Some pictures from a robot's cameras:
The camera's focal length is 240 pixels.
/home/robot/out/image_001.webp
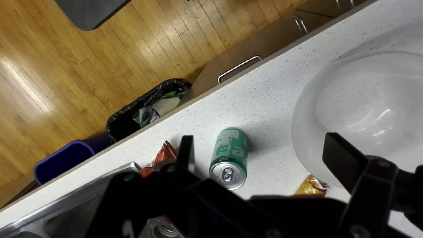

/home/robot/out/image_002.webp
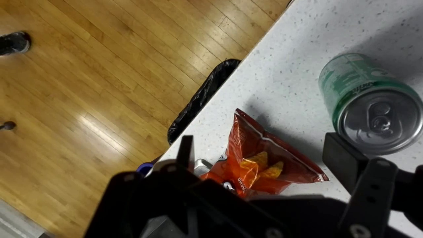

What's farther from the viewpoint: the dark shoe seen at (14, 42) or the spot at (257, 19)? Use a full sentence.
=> Seen from the camera, of the dark shoe seen at (14, 42) and the spot at (257, 19) the further one is the dark shoe seen at (14, 42).
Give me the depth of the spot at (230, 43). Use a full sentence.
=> In camera coordinates, the spot at (230, 43) has a depth of 1042 mm.
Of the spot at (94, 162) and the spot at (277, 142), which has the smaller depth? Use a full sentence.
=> Comparing the spot at (94, 162) and the spot at (277, 142), the smaller distance from the camera belongs to the spot at (277, 142).
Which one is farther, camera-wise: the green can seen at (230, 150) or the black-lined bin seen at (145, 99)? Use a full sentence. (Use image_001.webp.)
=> Of the green can seen at (230, 150) and the black-lined bin seen at (145, 99), the one sitting further away is the black-lined bin.
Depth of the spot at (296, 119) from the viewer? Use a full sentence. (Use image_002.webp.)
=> Measured from the camera, the spot at (296, 119) is 284 mm away.
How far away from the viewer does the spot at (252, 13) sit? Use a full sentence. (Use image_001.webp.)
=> The spot at (252, 13) is at a depth of 1075 mm.
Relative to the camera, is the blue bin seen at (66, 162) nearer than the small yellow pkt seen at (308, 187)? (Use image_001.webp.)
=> no
